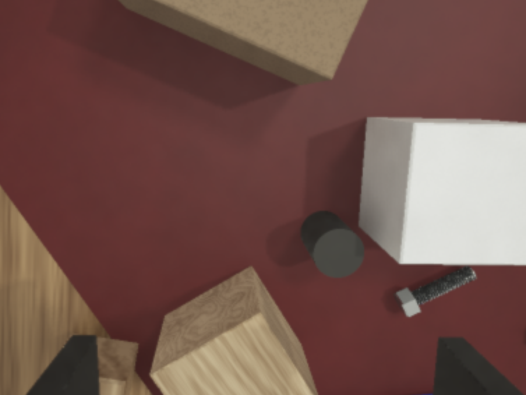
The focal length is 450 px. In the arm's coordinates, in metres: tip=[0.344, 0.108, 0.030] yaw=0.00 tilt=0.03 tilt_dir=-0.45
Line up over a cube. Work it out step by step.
Cube: pixel (233, 369)
Spot straight below the gripper: (247, 260)
Gap right in the picture ≈ -0.008 m
Gap up in the picture ≈ -0.027 m
Picture right, in the arm's axes = (cos(yaw), sin(yaw)) = (cos(0.00), sin(0.00)) = (1.000, 0.000)
Picture up, in the arm's axes = (-sin(yaw), cos(yaw)) = (0.000, 1.000)
Move = gap right · picture right + gap up · picture up = -0.008 · (1.000, 0.000) + (-0.027) · (0.000, 1.000) = (-0.008, -0.027) m
Target = tip + move = (0.344, 0.108) + (-0.008, -0.027) = (0.336, 0.081) m
Length of the move = √((-0.008)² + (-0.027)²) = 0.028 m
Lined up already (within 0.02 m)? 0.028 ≥ 0.02, so no
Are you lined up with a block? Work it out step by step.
Block: pixel (456, 189)
Spot straight below the gripper: (247, 260)
Gap right in the picture ≈ 0.073 m
Gap up in the picture ≈ 0.046 m
Picture right, in the arm's axes = (cos(yaw), sin(yaw)) = (cos(0.00), sin(0.00)) = (1.000, 0.000)
Picture up, in the arm's axes = (-sin(yaw), cos(yaw)) = (0.000, 1.000)
Move = gap right · picture right + gap up · picture up = 0.073 · (1.000, 0.000) + 0.046 · (0.000, 1.000) = (0.073, 0.046) m
Target = tip + move = (0.344, 0.108) + (0.073, 0.046) = (0.417, 0.154) m
Length of the move = √(0.073² + 0.046²) = 0.086 m
Lined up (within 0.02 m)? 0.086 ≥ 0.02, so no
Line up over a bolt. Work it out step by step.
Bolt: pixel (433, 289)
Spot straight below the gripper: (247, 260)
Gap right in the picture ≈ 0.091 m
Gap up in the picture ≈ -0.013 m
Picture right, in the arm's axes = (cos(yaw), sin(yaw)) = (cos(0.00), sin(0.00)) = (1.000, 0.000)
Picture up, in the arm's axes = (-sin(yaw), cos(yaw)) = (0.000, 1.000)
Move = gap right · picture right + gap up · picture up = 0.091 · (1.000, 0.000) + (-0.013) · (0.000, 1.000) = (0.091, -0.013) m
Target = tip + move = (0.344, 0.108) + (0.091, -0.013) = (0.435, 0.095) m
Length of the move = √(0.091² + (-0.013)²) = 0.092 m
Lined up already (within 0.02 m)? 0.092 ≥ 0.02, so no
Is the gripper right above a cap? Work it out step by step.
Cap: pixel (332, 244)
Spot straight below the gripper: (247, 260)
Gap right in the picture ≈ 0.034 m
Gap up in the picture ≈ 0.018 m
Picture right, in the arm's axes = (cos(yaw), sin(yaw)) = (cos(0.00), sin(0.00)) = (1.000, 0.000)
Picture up, in the arm's axes = (-sin(yaw), cos(yaw)) = (0.000, 1.000)
Move = gap right · picture right + gap up · picture up = 0.034 · (1.000, 0.000) + 0.018 · (0.000, 1.000) = (0.034, 0.018) m
Target = tip + move = (0.344, 0.108) + (0.034, 0.018) = (0.378, 0.126) m
Length of the move = √(0.034² + 0.018²) = 0.038 m
Lined up (within 0.02 m)? 0.038 ≥ 0.02, so no
